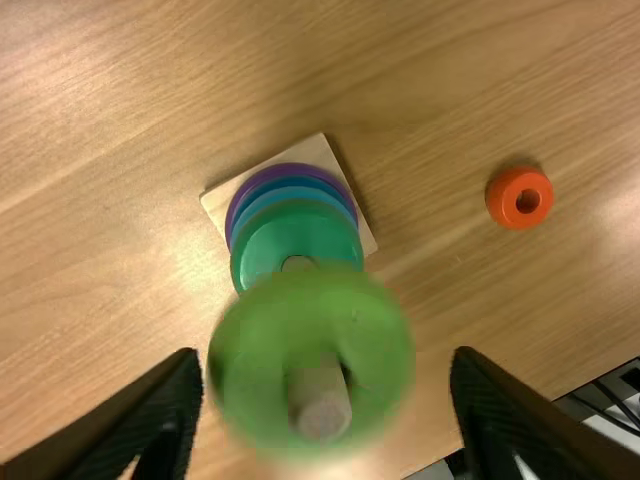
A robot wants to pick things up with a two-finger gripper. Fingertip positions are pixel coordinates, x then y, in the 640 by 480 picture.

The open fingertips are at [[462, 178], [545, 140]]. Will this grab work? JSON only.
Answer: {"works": false, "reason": "slips"}

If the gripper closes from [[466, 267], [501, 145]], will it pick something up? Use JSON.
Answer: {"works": false, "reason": "slips"}

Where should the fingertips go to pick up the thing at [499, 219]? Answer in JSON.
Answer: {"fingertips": [[495, 238], [530, 151]]}

